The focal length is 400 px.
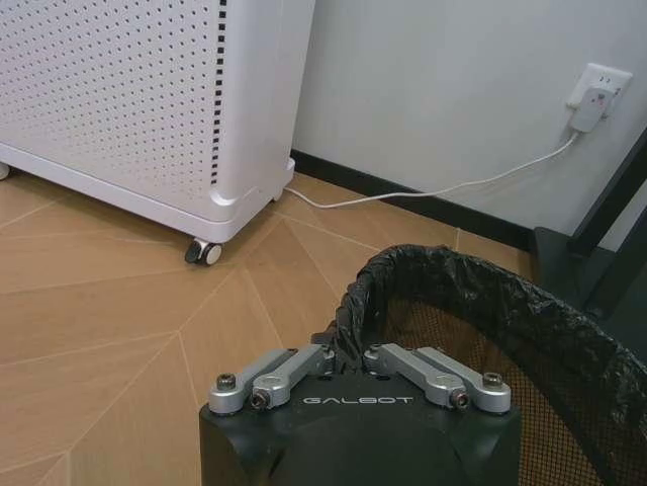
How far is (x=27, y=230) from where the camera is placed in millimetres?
704

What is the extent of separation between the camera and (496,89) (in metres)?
0.857

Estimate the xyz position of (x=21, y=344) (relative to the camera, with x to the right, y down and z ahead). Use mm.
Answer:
(-402, 128, 527)

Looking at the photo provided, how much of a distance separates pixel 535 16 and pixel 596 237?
46.2cm

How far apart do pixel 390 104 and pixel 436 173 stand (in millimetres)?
203

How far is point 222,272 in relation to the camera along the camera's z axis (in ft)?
2.367

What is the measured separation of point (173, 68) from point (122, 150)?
181 mm

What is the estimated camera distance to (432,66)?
2.877ft

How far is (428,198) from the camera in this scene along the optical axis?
3.376 feet

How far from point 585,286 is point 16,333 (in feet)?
3.141

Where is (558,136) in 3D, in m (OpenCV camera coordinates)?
(0.514, -0.246, 0.863)

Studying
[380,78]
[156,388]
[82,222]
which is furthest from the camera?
[380,78]

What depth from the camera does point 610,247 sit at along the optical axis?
0.939 metres

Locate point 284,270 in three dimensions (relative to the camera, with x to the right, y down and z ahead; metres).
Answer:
(-0.075, 0.042, 0.763)

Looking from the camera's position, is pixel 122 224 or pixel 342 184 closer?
pixel 122 224

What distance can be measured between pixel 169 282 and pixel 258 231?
23.4 cm

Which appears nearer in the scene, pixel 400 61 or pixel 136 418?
pixel 136 418

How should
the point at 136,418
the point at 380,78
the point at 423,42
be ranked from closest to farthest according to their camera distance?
the point at 136,418, the point at 423,42, the point at 380,78

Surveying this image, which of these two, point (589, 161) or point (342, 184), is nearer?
point (589, 161)

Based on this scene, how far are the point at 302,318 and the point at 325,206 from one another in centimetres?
39.1

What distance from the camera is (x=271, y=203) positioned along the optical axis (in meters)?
0.949

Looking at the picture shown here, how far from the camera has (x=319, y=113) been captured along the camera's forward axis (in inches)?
40.04

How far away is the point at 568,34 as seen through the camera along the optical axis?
77.0cm
